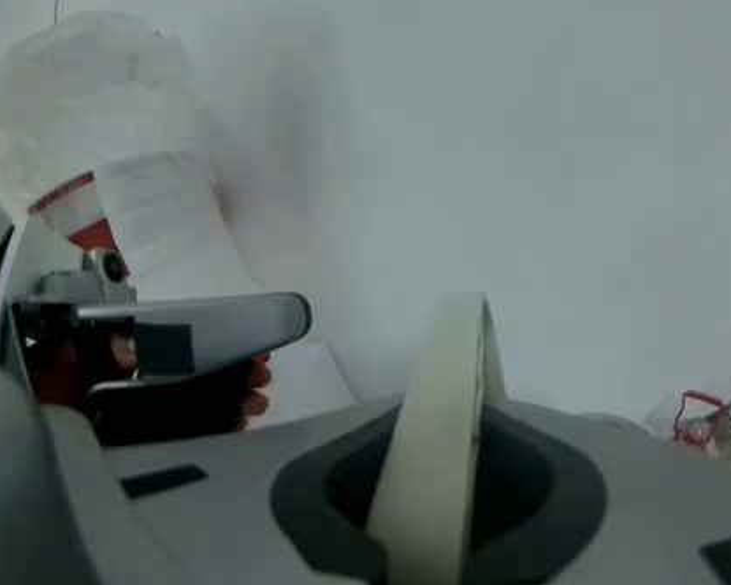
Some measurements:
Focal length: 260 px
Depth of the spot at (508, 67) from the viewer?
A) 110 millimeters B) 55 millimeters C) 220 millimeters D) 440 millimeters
C

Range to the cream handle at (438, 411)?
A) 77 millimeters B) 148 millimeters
A

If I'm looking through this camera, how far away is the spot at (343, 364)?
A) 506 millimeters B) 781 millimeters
A

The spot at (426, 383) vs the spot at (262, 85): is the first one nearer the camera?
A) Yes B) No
A

